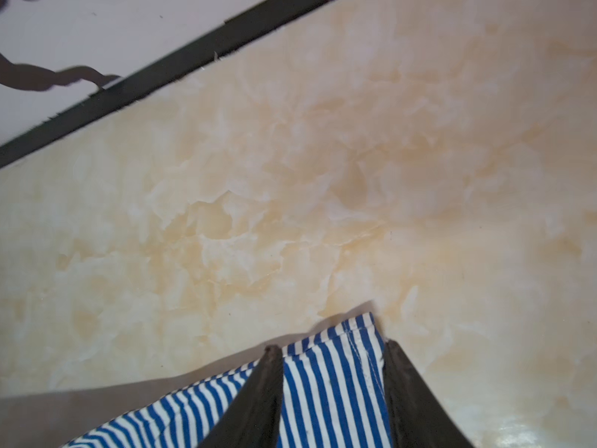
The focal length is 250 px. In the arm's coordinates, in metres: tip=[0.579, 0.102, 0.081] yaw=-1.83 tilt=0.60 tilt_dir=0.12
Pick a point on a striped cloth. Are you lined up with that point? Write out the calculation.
Striped cloth: pixel (333, 400)
Where the gripper would land if lowered straight down: (354, 311)
Offset right in the image ≈ -0.015 m
Offset up in the image ≈ -0.050 m
Image right, in the arm's axes = (cos(yaw), sin(yaw)) = (cos(-1.83), sin(-1.83)) = (-0.256, -0.967)
Image up, in the arm's axes = (-sin(yaw), cos(yaw)) = (0.967, -0.256)
Move = offset right × image right + offset up × image up = -0.015 × (-0.256, -0.967) + (-0.050) × (0.967, -0.256) = (-0.045, 0.027) m
New position = tip + move = (0.579, 0.102) + (-0.045, 0.027) = (0.534, 0.129) m
Distance to move = √((-0.045)² + 0.027²) = 0.052 m
Lined up (within 0.02 m)? 0.052 ≥ 0.02, so no
